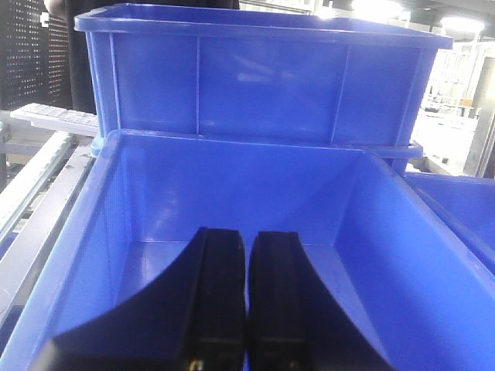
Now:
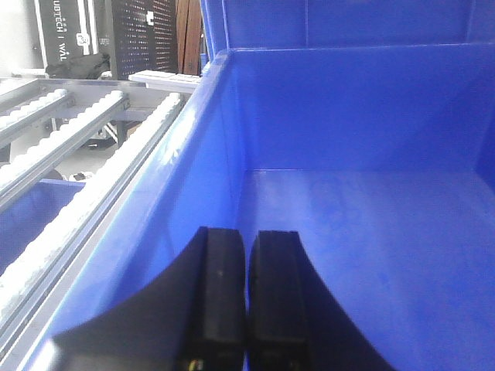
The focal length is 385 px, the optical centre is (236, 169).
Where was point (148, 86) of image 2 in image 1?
[33, 124]
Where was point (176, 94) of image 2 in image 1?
[65, 133]
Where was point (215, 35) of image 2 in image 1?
[106, 111]
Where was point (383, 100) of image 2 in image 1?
[261, 186]
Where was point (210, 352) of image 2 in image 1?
on the gripper
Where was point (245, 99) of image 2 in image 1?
[135, 178]
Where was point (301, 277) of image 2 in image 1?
on the gripper
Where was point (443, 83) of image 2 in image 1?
[310, 176]
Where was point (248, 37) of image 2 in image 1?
[141, 117]
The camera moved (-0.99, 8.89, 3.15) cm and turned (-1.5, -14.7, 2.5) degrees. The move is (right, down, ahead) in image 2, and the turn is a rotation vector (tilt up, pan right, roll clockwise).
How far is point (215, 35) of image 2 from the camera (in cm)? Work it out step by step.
Match in image 1: (106, 111)
Lens distortion: small
With the camera's turn undone = (106, 111) rotated by (1.5, 14.7, -2.5) degrees = (207, 107)
Disparity in y = 107 − 35 = 72 px
Pixels from centre = 107 − 169 = -62 px
Depth = (focal length × move down − pixels from centre × move ahead) ÷ disparity = (385 × 8.89 − (-62) × 3.15) ÷ 72 = (3422.65 − (-195.3)) ÷ 72 = 3617.95 ÷ 72 = 50.2 cm
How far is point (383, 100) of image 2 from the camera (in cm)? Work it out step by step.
Match in image 1: (261, 186)
Lens distortion: small
With the camera's turn undone = (261, 186) rotated by (1.5, 14.7, -2.5) degrees = (365, 173)
Disparity in y = 173 − 100 = 73 px
Pixels from centre = 173 − 169 = 4 px
Depth = (focal length × move down − pixels from centre × move ahead) ÷ disparity = (385 × 8.89 − 4 × 3.15) ÷ 73 = (3422.65 − 12.6) ÷ 73 = 3410.05 ÷ 73 = 46.7 cm
